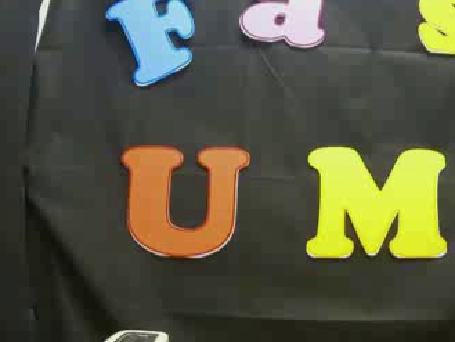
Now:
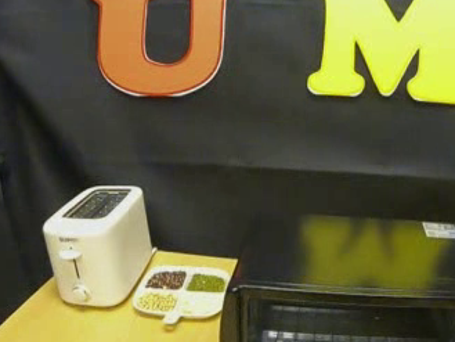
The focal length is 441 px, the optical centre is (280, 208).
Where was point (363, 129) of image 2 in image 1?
[353, 283]
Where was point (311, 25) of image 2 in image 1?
[309, 197]
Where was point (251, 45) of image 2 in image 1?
[258, 215]
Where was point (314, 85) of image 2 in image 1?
[312, 249]
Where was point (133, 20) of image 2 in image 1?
[159, 187]
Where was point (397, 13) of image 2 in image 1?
[379, 182]
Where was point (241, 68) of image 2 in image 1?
[250, 236]
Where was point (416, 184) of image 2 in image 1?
[399, 327]
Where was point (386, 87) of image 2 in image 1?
[372, 248]
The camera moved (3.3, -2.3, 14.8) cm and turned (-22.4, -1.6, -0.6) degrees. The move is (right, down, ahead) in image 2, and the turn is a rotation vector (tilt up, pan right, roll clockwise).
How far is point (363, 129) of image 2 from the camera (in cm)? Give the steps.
Same point in image 1: (353, 283)
Lens distortion: too large to triangulate
Depth by eye ≈ 80.1 cm
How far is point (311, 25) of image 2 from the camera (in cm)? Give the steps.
Same point in image 1: (309, 197)
Lens distortion: too large to triangulate
Depth by eye ≈ 75.0 cm
